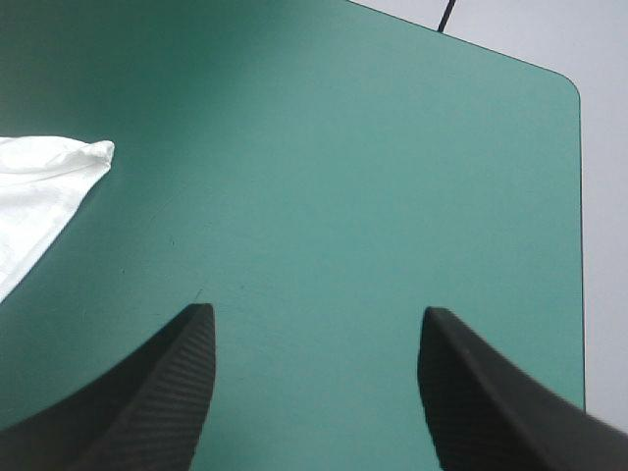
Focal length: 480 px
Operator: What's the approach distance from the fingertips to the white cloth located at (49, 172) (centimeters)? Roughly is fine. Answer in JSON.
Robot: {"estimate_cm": 32}
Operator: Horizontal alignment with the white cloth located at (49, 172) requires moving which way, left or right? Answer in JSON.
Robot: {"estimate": "left"}
